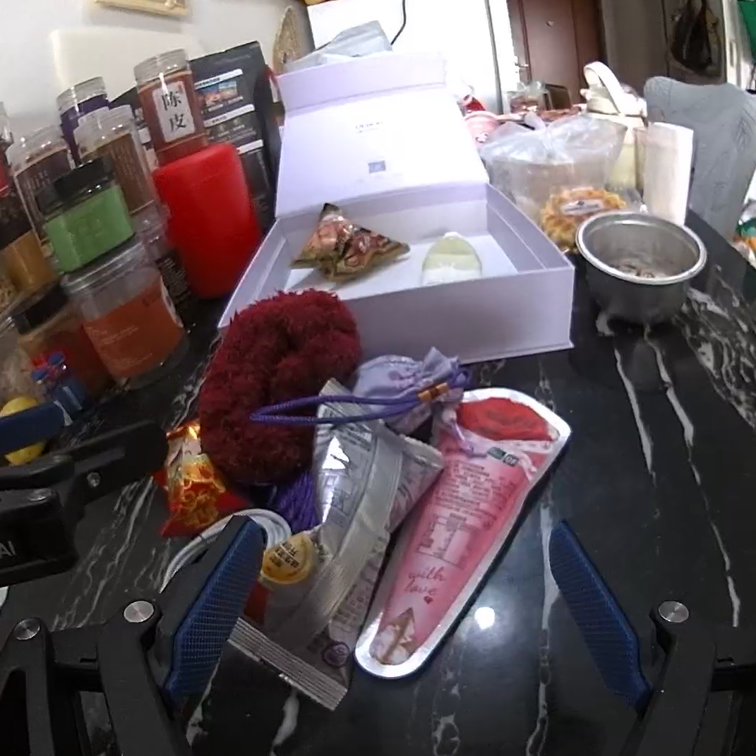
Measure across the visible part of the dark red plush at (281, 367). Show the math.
True span ≈ 10.4 cm
Edge pixels: (228, 480), (318, 290)
Span in the image = √((318 − 228)² + (480 − 290)²) = 210 px
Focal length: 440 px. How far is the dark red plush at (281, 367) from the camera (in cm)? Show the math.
Depth = focal length × true span ÷ span in the image = 440 × 10.4 ÷ 210 = 21.8 cm
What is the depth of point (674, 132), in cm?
30.3
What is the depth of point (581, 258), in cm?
34.7
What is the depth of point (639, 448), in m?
0.20
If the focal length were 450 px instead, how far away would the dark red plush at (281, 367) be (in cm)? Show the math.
Depth = focal length × true span ÷ span in the image = 450 × 10.4 ÷ 210 = 22.3 cm
